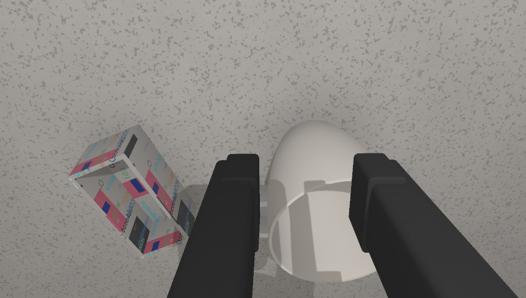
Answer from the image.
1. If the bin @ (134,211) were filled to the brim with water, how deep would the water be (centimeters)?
3.9
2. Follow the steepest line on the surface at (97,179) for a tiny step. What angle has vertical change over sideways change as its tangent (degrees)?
90
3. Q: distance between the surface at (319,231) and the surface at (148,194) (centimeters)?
15.0
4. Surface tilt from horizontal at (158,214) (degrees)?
0
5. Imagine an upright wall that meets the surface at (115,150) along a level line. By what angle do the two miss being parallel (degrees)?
0
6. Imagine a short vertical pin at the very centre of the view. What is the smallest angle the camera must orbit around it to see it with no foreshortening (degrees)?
58
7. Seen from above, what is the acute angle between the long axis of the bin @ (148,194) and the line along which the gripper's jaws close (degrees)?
68
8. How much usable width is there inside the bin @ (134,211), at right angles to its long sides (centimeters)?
4.0
